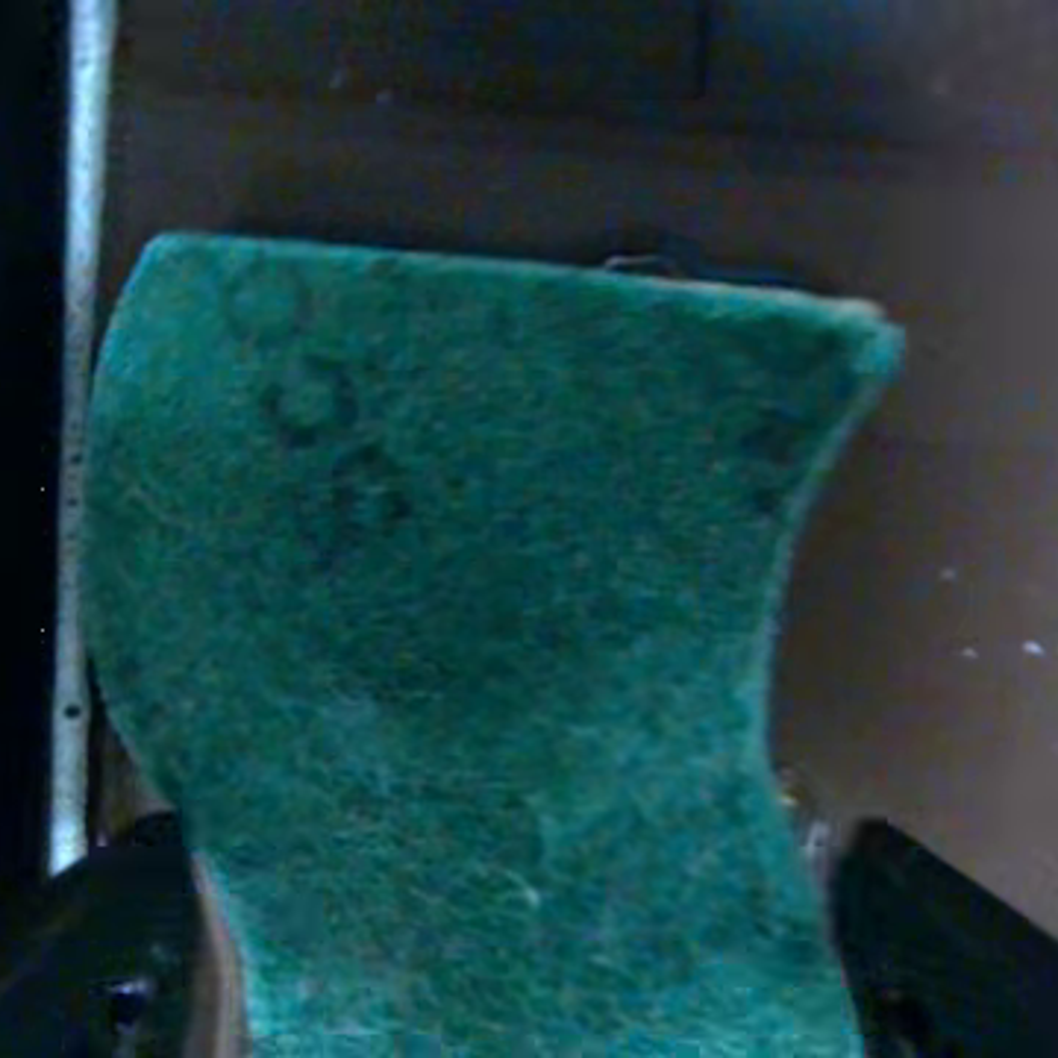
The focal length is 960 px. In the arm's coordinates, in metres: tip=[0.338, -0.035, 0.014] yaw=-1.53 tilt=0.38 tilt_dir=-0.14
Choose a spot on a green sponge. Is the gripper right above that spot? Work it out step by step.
Green sponge: pixel (451, 648)
Spot straight below the gripper: (508, 868)
Error right in the image ≈ -0.006 m
Error up in the image ≈ 0.023 m
Image right, in the arm's axes = (cos(yaw), sin(yaw)) = (cos(-1.53), sin(-1.53)) = (0.041, -0.999)
Image up, in the arm's axes = (-sin(yaw), cos(yaw)) = (0.999, 0.041)
Move = error right × image right + error up × image up = -0.006 × (0.041, -0.999) + 0.023 × (0.999, 0.041) = (0.023, 0.007) m
Target = tip + move = (0.338, -0.035) + (0.023, 0.007) = (0.361, -0.028) m
Distance to move = √(0.023² + 0.007²) = 0.024 m
Lined up (within 0.02 m)? 0.024 ≥ 0.02, so no
